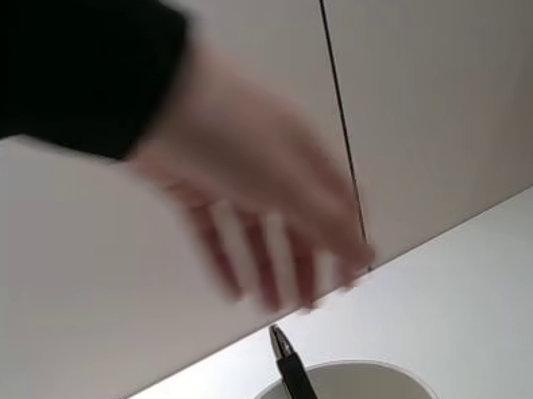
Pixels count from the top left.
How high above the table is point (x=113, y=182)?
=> It's 18.3 centimetres up.
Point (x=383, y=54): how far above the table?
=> It's 22.1 centimetres up.
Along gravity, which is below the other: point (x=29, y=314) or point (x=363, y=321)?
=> Point (x=363, y=321) is lower.
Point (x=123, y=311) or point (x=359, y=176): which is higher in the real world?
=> Point (x=359, y=176) is higher.
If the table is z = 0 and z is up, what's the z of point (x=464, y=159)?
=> It's 7.8 centimetres up.
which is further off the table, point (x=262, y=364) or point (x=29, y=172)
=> It's point (x=29, y=172).
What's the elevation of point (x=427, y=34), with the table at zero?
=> Its height is 22.8 centimetres.
